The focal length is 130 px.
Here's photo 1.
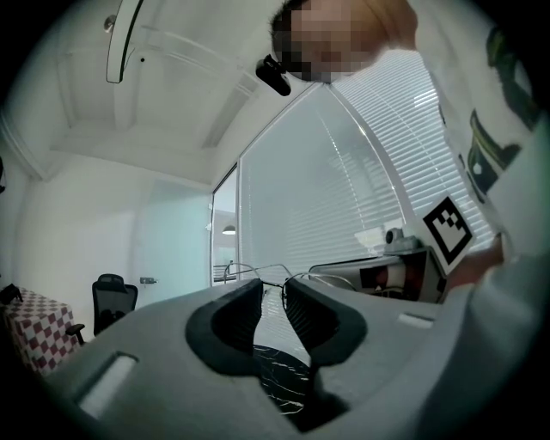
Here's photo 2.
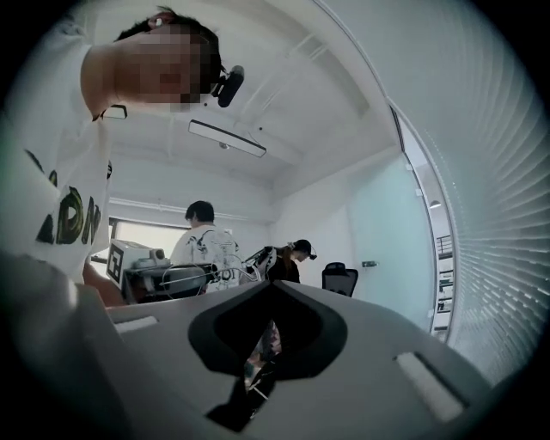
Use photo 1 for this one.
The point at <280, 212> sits 788 mm from the camera.
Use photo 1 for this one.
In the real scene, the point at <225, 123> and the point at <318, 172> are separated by 2400 mm, point to point.
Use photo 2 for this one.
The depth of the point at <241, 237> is 3302 mm.
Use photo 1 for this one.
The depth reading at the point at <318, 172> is 621 mm.
